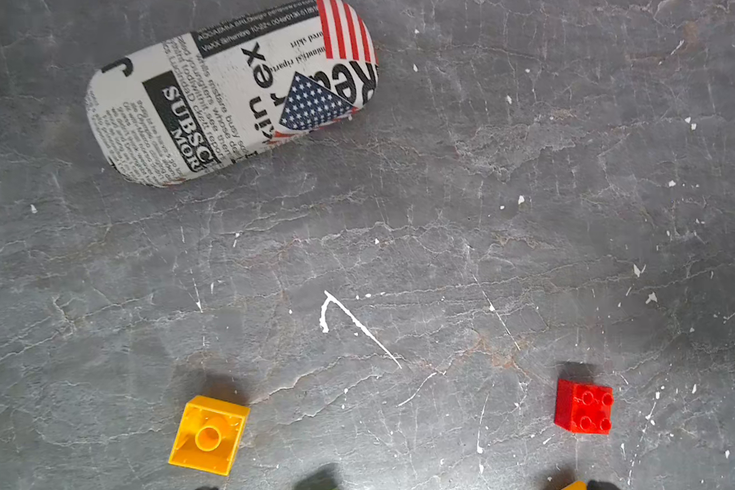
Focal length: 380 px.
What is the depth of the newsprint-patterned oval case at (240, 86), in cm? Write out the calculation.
Actual span ≈ 15.8 cm
Opposite edges: (97, 140), (372, 38)
Span in the image = √((372 − 97)² + (140 − 38)²) = 293 px
Distance from the camera = focal length × actual span / span in the image = 380 × 15.8 / 293 = 20.5 cm
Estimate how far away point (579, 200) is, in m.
0.289
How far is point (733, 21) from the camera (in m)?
0.328
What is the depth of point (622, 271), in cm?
29.7
